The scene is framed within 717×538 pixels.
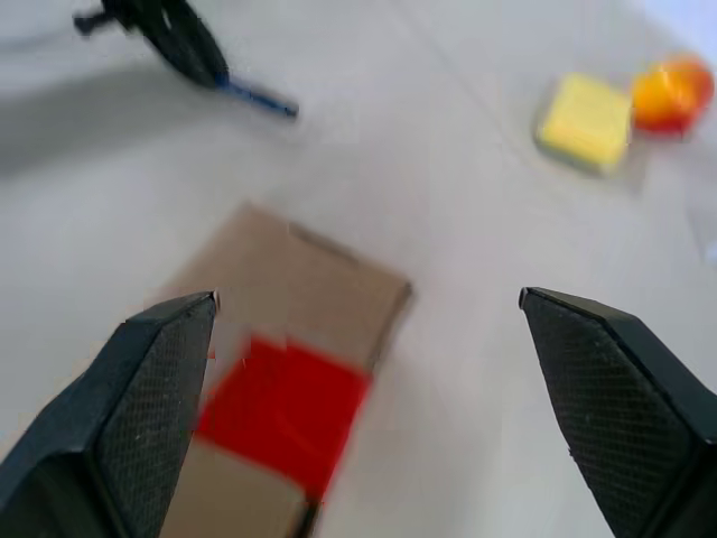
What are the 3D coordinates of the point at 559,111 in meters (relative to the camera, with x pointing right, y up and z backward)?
(0.178, 0.135, -0.376)

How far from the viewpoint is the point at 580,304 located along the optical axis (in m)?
0.08

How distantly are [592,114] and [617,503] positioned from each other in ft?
1.28

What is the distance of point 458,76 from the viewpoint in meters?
0.42

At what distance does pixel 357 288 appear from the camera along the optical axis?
0.611 feet

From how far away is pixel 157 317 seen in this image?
0.248 feet

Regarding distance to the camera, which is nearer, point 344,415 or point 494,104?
point 344,415

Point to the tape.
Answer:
(281, 405)

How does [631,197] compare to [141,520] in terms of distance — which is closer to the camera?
[141,520]

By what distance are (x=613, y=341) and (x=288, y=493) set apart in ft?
0.32

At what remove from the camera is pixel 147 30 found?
0.967 feet

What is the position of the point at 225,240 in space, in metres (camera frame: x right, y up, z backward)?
(-0.056, 0.013, -0.195)

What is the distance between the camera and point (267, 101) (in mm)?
331

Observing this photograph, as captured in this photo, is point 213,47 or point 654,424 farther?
point 213,47

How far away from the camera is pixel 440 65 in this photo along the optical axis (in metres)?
0.43

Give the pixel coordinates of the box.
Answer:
(315, 281)

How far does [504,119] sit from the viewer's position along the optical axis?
0.40 metres

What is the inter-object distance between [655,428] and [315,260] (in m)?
0.15

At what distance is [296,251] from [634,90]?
39.6 cm
